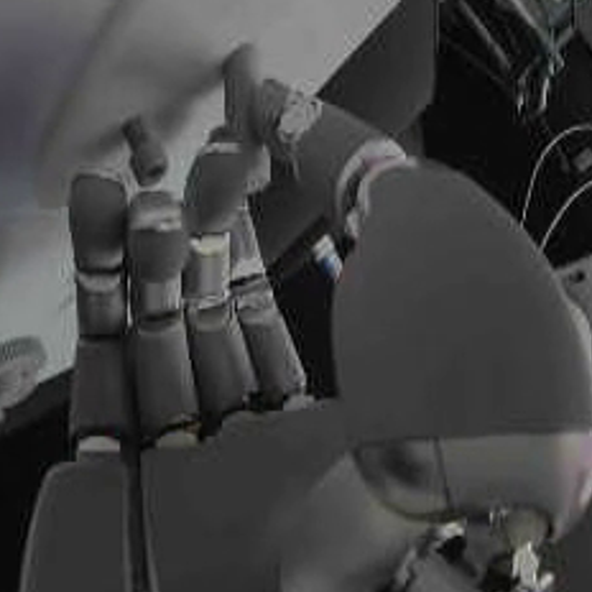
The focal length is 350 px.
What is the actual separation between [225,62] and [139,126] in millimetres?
41

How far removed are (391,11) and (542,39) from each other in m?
0.795

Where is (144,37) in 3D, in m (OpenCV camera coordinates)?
(-0.049, -0.062, 0.087)

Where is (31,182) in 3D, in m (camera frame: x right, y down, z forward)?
(-0.101, -0.029, 0.105)

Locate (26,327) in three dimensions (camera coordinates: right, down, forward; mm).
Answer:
(-172, 25, 184)

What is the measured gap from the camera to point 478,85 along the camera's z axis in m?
2.297

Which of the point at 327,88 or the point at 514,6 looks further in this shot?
the point at 514,6

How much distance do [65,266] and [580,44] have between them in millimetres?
1221

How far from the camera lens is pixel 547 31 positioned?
627mm

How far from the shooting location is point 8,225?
111 mm

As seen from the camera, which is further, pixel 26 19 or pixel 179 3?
pixel 179 3

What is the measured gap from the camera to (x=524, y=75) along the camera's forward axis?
887mm

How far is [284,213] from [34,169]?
1.213ft

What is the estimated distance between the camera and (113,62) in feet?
0.285

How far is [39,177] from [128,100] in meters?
0.044

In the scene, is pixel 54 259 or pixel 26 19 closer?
pixel 26 19

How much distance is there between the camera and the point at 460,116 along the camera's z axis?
2460 mm

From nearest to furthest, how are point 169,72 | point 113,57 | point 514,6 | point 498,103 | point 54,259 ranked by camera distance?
point 113,57
point 169,72
point 54,259
point 514,6
point 498,103

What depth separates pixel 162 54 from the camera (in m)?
0.098

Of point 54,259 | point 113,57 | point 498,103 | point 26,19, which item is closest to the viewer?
point 26,19

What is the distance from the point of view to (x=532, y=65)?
835mm

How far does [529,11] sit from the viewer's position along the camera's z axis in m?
0.628

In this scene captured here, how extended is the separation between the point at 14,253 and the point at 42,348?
0.103m
